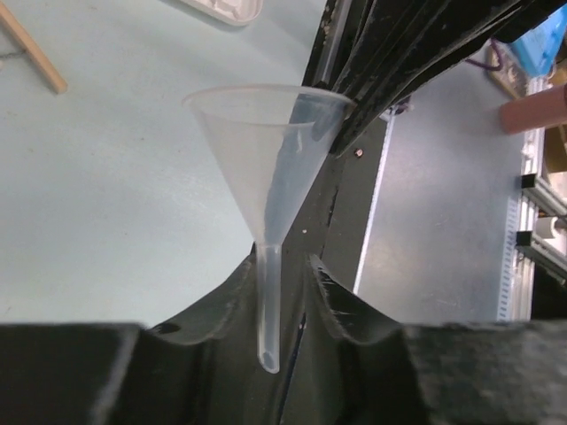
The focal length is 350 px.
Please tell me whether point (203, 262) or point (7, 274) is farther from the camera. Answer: Ranking point (203, 262) and point (7, 274) by depth, the farther comes out as point (203, 262).
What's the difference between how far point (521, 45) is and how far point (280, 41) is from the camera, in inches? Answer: The additional distance from the camera to point (521, 45), beyond point (280, 41), is 11 inches.
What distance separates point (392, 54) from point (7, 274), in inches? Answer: The segment joining point (392, 54) and point (7, 274) has a length of 11 inches.
